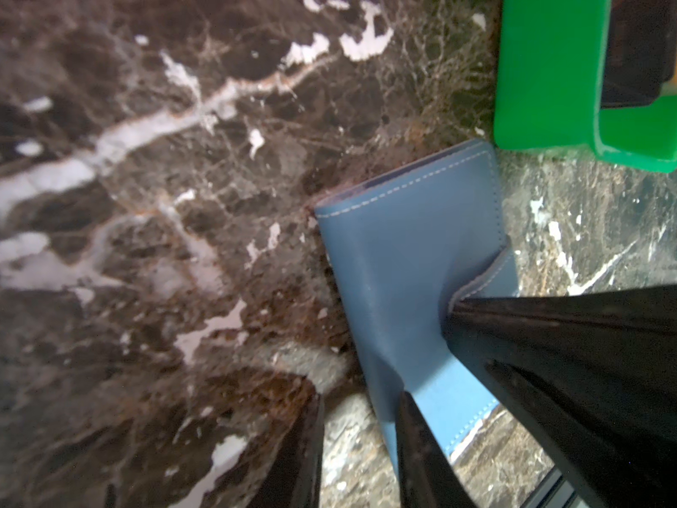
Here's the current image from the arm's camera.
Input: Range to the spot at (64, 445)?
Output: 7.1 centimeters.
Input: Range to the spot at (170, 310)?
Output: 7.6 centimeters.
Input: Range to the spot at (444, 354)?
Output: 10.3 centimeters.
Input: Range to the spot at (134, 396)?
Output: 7.6 centimeters.
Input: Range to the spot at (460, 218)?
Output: 9.7 centimeters.
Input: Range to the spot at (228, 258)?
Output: 8.1 centimeters.
